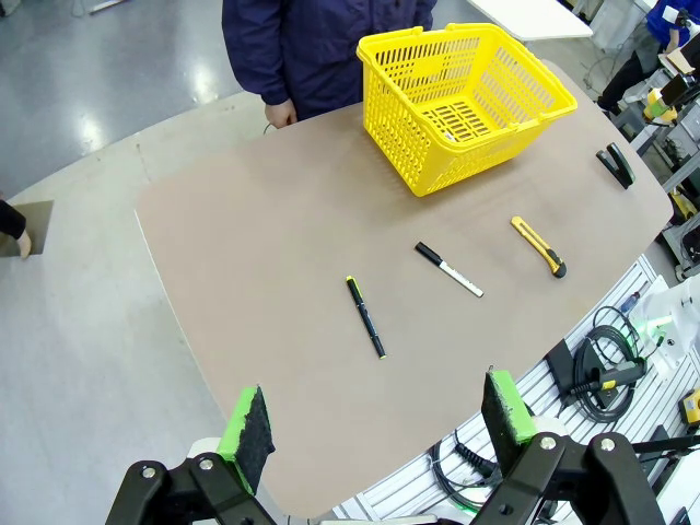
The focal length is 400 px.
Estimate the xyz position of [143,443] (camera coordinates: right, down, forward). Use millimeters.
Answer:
(-729, 638, 1195)

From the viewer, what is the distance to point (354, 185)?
2.223ft

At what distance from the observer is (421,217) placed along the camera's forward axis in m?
0.672

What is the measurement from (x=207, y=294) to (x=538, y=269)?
0.569 meters

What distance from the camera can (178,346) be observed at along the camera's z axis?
4.458 ft

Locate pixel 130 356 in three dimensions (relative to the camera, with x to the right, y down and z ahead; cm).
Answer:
(-81.1, 33.9, 131.0)

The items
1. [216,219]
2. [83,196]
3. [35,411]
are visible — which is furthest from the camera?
[83,196]

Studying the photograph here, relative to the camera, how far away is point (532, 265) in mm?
670

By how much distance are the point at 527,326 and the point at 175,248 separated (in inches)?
23.27

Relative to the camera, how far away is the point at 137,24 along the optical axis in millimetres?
2083

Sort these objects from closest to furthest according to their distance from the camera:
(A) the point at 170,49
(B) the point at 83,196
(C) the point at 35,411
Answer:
(C) the point at 35,411 < (B) the point at 83,196 < (A) the point at 170,49

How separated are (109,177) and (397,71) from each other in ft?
4.987

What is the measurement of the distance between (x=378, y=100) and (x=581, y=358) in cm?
67.7

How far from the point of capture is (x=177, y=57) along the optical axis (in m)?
1.973

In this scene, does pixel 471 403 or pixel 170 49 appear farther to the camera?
pixel 170 49

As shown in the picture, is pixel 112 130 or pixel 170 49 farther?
pixel 170 49

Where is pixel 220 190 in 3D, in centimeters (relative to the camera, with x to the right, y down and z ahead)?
(-21.2, -12.6, 63.6)

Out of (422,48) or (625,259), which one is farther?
(625,259)

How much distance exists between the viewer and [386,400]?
0.541 metres

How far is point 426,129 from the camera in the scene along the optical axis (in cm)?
51.1

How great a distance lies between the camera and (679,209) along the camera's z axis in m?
1.822

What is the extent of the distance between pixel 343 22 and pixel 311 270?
48.4cm

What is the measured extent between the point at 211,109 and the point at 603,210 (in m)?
1.784
